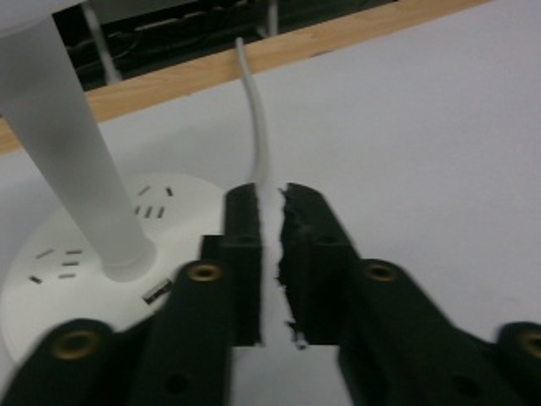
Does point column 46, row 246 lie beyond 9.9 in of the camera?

Nope.

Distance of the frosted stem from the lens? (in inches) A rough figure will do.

4 in.

